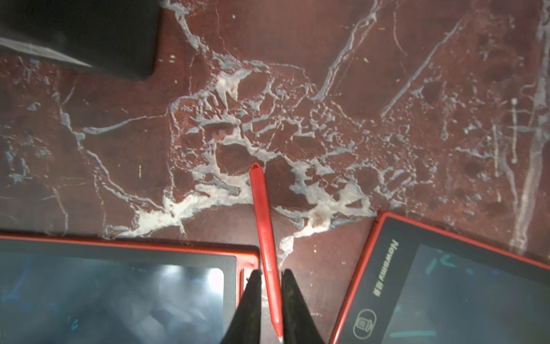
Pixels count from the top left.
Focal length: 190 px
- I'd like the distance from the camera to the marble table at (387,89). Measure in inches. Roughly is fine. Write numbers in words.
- Five inches
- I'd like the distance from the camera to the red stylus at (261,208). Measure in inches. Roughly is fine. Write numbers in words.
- Five inches
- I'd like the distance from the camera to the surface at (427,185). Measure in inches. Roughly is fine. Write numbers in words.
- Five inches
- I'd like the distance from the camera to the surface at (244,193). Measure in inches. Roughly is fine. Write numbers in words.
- Five inches
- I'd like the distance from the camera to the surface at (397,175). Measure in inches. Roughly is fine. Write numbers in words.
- Five inches
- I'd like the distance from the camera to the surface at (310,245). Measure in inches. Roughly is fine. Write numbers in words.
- Five inches
